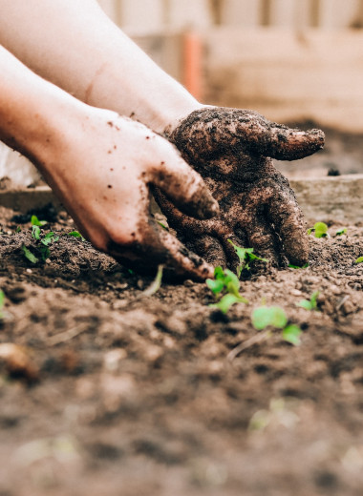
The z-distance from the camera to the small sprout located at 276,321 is 52.6 centimetres.
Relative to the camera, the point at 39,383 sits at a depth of 47.8 centimetres.
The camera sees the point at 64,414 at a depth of 45.8 centimetres.
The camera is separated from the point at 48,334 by 51.8 centimetres.
